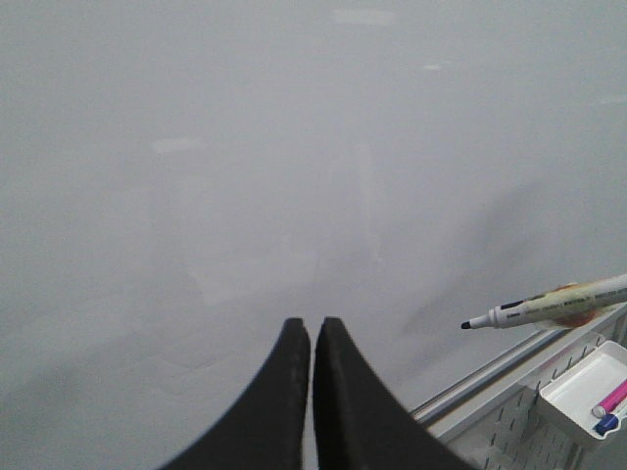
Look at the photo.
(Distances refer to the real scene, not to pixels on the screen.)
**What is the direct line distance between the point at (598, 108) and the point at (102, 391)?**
Approximately 0.430 m.

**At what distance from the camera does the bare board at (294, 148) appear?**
The depth is 0.242 m.

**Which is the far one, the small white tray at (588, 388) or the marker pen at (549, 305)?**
The more distant is the small white tray.

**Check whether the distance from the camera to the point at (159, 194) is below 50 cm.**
Yes

